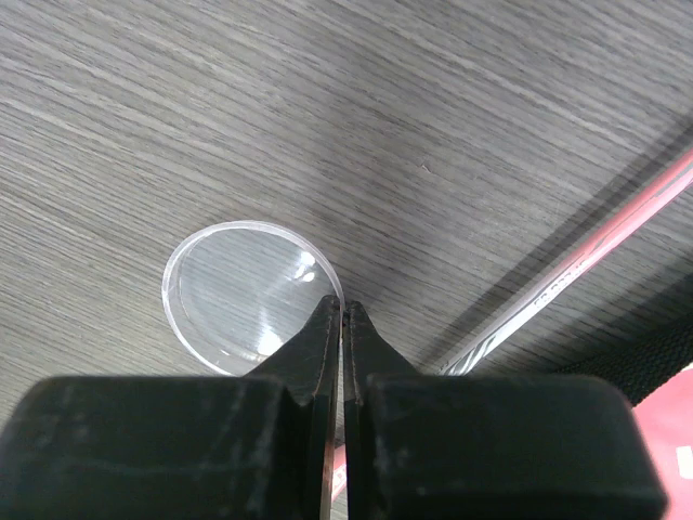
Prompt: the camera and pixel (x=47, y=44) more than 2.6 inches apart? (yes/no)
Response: Yes.

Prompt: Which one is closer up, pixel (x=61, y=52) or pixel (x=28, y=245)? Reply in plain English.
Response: The closer one is pixel (x=61, y=52).

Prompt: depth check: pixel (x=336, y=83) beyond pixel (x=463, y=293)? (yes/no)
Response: No.

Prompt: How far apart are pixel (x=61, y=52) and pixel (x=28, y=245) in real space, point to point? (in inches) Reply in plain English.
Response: About 2.9 inches, straight-line.

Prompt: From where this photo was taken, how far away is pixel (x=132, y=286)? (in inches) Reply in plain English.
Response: Somewhere near 6.3 inches.

